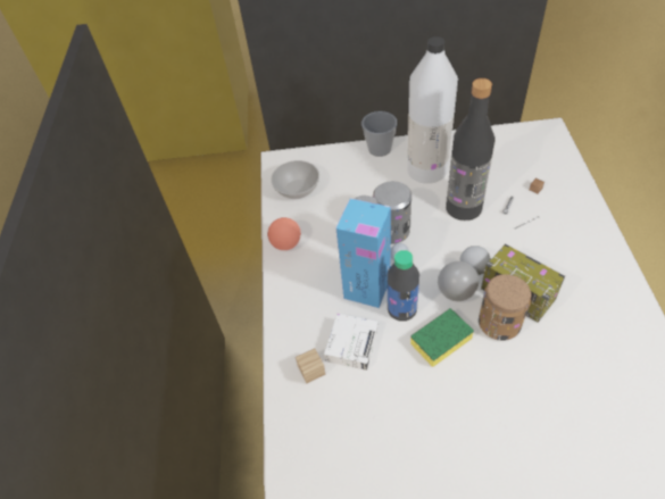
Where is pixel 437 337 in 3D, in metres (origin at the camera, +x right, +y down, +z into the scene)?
(0.178, 0.149, 0.980)

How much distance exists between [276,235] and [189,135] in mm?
1561

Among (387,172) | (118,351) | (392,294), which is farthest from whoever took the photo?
(387,172)

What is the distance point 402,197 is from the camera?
1078mm

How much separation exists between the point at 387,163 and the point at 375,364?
500 mm

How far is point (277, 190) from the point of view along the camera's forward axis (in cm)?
121.5

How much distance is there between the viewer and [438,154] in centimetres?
118.5

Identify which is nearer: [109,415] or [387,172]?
[109,415]

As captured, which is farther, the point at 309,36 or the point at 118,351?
the point at 309,36

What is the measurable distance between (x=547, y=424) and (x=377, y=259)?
36.9cm

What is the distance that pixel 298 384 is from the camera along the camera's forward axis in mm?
976

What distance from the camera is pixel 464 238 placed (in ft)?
3.761

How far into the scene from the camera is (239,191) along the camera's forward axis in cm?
244.3

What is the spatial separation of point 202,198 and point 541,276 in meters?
1.726

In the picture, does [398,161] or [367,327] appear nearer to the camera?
[367,327]

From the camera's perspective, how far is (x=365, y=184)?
126.1cm

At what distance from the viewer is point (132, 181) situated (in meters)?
1.240

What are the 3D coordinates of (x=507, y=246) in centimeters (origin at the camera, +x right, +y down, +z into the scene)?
(31.2, -0.6, 103.2)

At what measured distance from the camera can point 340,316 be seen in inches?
40.22

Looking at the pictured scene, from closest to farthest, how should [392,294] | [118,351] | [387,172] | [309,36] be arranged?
1. [392,294]
2. [118,351]
3. [387,172]
4. [309,36]

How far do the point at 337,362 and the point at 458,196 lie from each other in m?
0.404

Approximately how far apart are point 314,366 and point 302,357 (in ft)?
0.086

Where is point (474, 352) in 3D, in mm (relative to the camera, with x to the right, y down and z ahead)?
(243, 177, 988)
